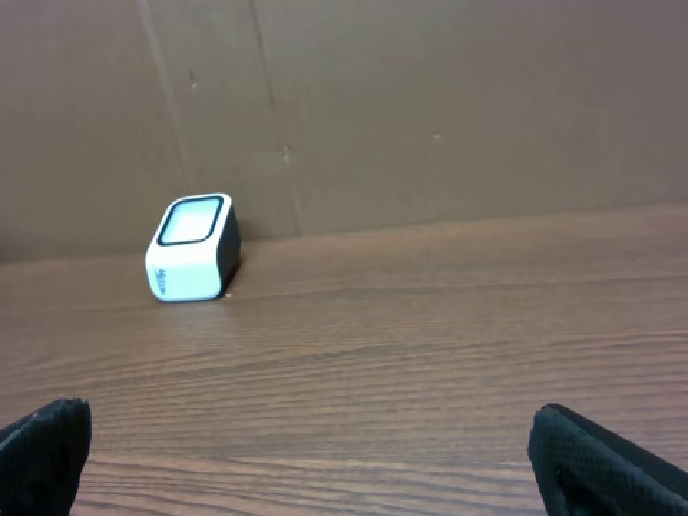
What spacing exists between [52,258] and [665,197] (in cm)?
88.3

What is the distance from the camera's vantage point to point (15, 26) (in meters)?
0.582

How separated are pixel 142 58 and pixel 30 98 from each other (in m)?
0.193

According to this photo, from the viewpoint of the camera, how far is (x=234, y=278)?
0.569 meters

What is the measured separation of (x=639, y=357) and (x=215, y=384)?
13.06 inches

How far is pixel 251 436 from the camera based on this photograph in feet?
1.104

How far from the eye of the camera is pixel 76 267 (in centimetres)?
68.5

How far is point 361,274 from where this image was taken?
529 millimetres

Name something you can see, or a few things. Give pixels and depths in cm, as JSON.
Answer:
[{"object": "backdrop", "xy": [502, 101], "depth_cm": 54.9}]

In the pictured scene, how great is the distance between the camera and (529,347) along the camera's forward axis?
382 millimetres

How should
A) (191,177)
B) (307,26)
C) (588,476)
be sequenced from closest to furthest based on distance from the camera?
(588,476) < (307,26) < (191,177)

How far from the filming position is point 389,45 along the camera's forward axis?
53.7 centimetres

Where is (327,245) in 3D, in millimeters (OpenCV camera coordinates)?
(-23, -16, 616)

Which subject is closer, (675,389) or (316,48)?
(675,389)

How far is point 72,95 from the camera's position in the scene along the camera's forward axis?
613mm

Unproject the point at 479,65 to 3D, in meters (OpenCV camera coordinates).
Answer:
(0.152, -0.218, 0.535)

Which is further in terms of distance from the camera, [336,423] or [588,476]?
[336,423]

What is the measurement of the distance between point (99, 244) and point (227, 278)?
288 mm
